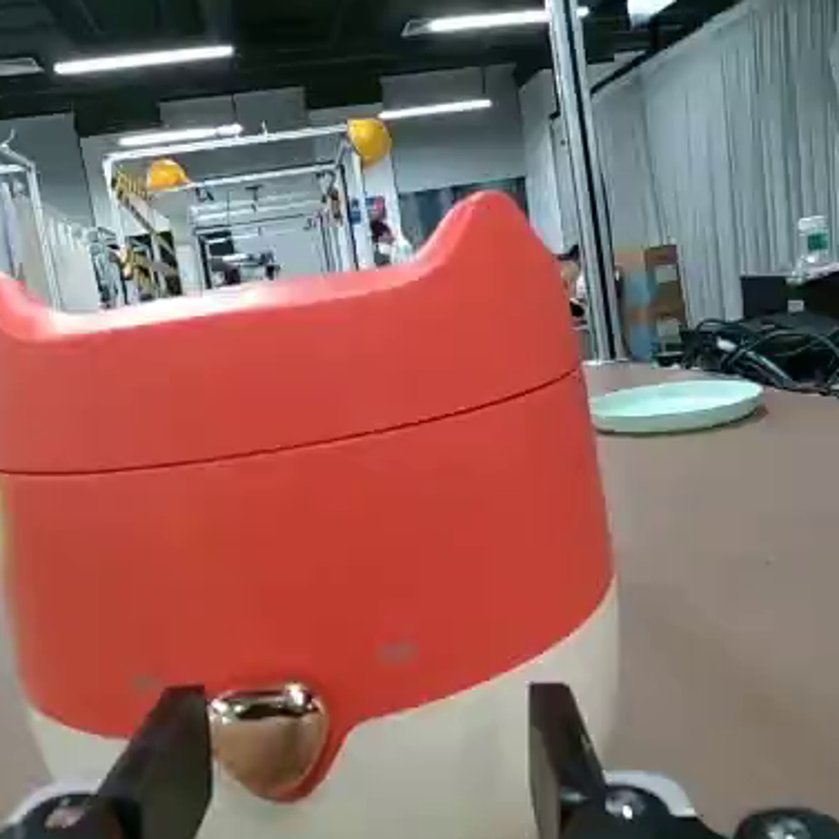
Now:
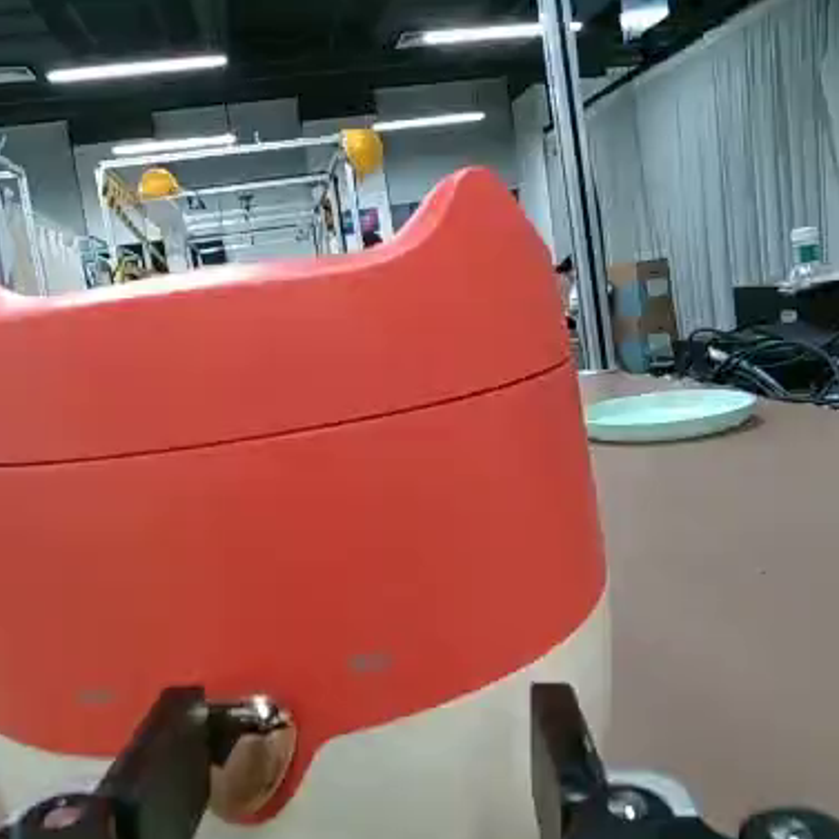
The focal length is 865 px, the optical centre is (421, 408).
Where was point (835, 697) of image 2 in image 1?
[834, 684]
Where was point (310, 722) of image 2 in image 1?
[340, 707]
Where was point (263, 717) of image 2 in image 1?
[298, 703]
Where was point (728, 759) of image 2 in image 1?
[730, 744]
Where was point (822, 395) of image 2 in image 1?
[828, 384]
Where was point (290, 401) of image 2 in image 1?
[317, 415]
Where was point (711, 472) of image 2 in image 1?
[717, 464]
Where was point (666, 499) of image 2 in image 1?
[673, 490]
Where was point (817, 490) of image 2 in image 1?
[822, 481]
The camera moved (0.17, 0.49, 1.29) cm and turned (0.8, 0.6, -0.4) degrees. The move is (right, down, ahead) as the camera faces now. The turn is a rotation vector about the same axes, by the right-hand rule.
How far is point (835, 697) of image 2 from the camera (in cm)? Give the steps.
In image 1: (834, 684)
Lens distortion: small
With the camera's turn undone = (834, 684) rotated by (-0.8, -0.6, 0.4) degrees = (823, 699)
Shift in x = 823 - 835 = -12 px
Pixels from centre = 823 - 421 = 402 px
Depth = (focal length * move right - pixels from centre * move ahead) / shift = (865 * 0.17 - 402 * 1.29) / (-12) = (147.05 - 518.58) / (-12) = -371.53 / (-12) = 31.0 cm
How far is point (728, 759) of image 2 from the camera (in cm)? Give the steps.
In image 1: (730, 744)
Lens distortion: small
With the camera's turn undone = (730, 744) rotated by (-0.8, -0.6, 0.4) degrees = (719, 759)
Shift in x = 719 - 728 = -9 px, too small to triangulate
Estimated depth: about 28.6 cm
